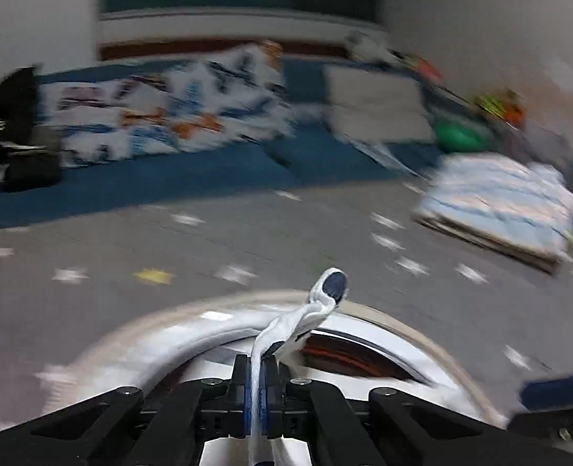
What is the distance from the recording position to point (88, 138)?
142.3 centimetres

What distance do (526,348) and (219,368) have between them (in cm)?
26.0

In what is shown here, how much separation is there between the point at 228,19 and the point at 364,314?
2.335 meters

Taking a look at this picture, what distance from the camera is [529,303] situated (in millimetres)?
340

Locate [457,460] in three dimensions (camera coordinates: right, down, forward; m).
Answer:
(0.033, 0.042, 0.059)

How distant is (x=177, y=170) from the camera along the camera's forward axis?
138.7 cm

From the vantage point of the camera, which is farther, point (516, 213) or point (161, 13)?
point (161, 13)

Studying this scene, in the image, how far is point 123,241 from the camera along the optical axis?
0.378 metres

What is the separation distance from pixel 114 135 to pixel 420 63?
185.6 centimetres

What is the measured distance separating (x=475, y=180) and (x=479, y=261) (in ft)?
0.507

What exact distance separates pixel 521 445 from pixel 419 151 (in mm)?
1904

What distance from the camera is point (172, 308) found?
0.299 m

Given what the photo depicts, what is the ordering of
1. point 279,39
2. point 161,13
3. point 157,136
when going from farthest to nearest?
point 279,39, point 161,13, point 157,136

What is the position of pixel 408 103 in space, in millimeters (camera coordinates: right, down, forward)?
(679, -725, 2006)

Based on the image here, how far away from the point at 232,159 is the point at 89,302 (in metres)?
1.260

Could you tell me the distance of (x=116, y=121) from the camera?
150.2cm

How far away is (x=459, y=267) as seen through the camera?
38.6 cm

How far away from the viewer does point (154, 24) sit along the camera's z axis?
199.9 cm

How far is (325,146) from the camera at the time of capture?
1748 millimetres

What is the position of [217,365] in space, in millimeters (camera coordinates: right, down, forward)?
(-47, 90, 255)

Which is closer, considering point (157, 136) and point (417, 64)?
point (157, 136)

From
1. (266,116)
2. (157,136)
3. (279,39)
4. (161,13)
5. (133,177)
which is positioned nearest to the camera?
(133,177)
